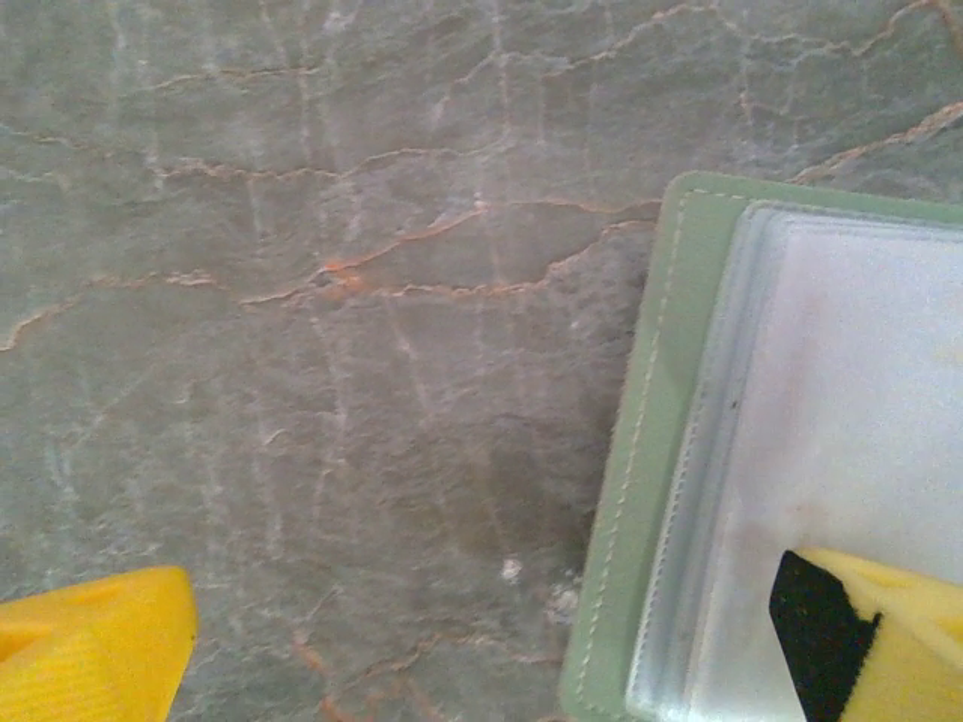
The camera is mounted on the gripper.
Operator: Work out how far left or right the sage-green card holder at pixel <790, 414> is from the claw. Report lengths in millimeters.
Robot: It comes to 49 millimeters right.
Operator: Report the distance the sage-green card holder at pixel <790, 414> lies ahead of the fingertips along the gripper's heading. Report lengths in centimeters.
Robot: Approximately 1.2 centimeters.
